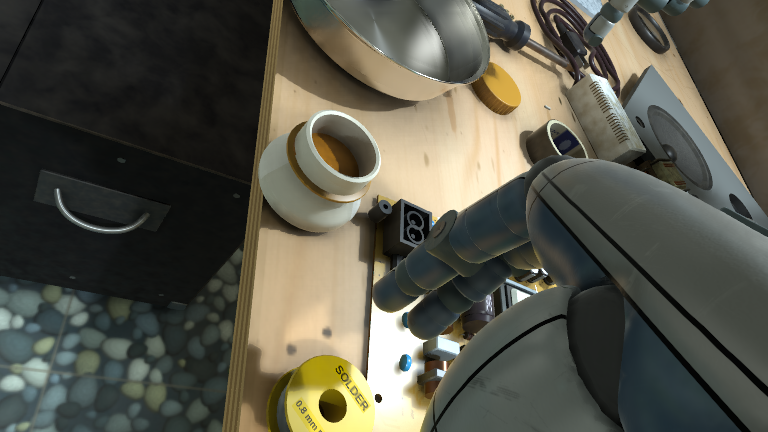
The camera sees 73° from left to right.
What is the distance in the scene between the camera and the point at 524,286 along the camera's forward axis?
293mm

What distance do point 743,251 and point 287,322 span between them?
0.176 metres

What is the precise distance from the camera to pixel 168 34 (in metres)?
0.653

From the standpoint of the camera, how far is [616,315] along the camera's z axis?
3.00 inches

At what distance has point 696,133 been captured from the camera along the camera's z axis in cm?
61.7

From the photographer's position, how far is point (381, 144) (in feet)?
1.011

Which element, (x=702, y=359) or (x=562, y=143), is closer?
(x=702, y=359)

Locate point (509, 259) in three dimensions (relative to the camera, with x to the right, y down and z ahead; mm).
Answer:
(41, 14, 171)

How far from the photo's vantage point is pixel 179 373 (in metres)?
0.875

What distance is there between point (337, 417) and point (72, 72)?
52.3cm

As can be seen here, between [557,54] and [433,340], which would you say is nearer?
[433,340]

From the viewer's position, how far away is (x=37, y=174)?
58.5cm

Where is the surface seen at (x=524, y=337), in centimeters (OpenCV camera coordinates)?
(2.2, 1.9, 8.1)

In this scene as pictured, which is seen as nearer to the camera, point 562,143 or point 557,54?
point 562,143

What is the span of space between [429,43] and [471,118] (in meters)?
0.061

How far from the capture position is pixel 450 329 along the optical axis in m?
0.251

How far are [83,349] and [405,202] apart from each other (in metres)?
0.753

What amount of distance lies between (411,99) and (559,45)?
271mm

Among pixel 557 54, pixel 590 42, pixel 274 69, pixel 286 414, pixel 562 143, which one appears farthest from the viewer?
pixel 557 54

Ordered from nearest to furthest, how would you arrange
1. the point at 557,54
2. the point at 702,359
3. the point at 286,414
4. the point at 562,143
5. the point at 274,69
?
the point at 702,359 → the point at 286,414 → the point at 274,69 → the point at 562,143 → the point at 557,54

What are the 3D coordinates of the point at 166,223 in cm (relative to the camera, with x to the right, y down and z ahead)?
(-28.2, 1.0, 68.0)

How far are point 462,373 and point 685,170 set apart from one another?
1.872 feet

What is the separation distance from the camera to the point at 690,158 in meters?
0.581
